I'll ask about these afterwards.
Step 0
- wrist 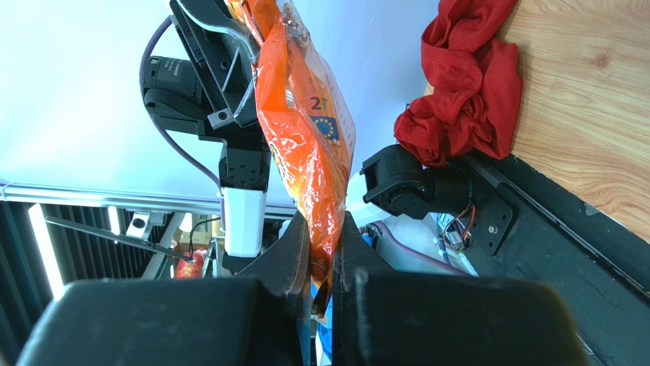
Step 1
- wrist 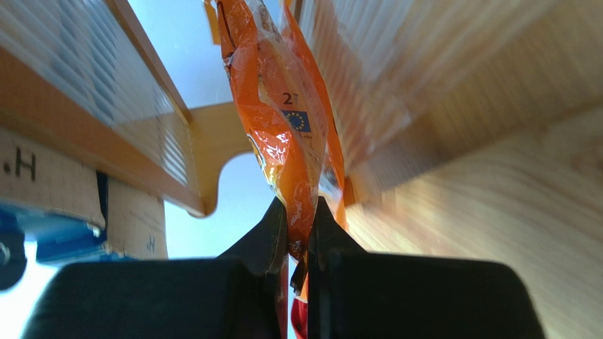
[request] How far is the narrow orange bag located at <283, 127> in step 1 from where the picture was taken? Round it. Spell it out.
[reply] Twelve centimetres.
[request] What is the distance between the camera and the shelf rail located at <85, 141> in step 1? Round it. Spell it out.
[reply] Thirteen centimetres.
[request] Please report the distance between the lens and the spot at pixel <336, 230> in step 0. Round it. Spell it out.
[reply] Eleven centimetres.
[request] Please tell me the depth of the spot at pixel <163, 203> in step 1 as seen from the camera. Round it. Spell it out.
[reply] Twenty-five centimetres.
